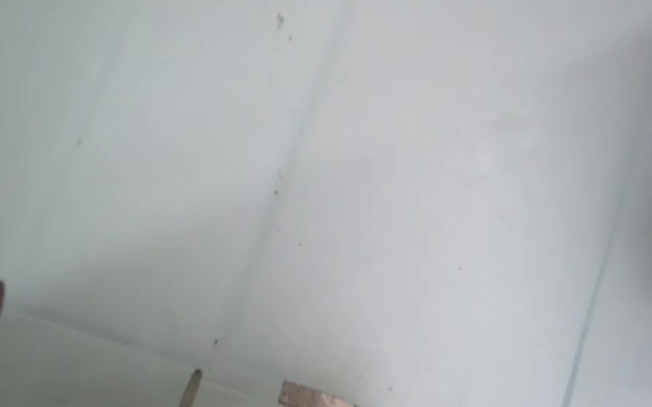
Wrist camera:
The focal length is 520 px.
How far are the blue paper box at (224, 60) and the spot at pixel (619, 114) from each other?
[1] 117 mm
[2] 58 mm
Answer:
[1] 117 mm
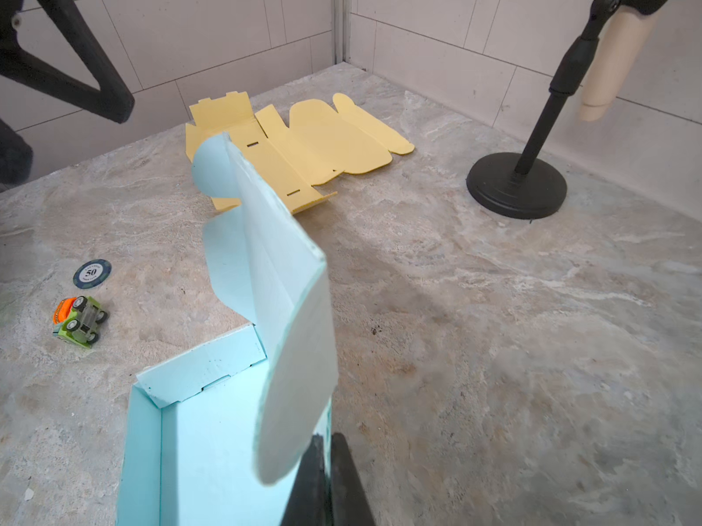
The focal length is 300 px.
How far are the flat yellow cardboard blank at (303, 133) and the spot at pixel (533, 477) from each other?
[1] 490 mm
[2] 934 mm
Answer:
[1] 490 mm
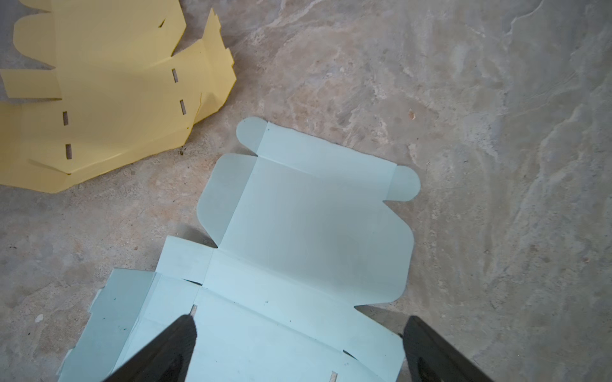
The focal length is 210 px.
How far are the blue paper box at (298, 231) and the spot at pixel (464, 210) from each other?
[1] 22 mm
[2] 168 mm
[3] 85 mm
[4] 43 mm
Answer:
[2] 168 mm
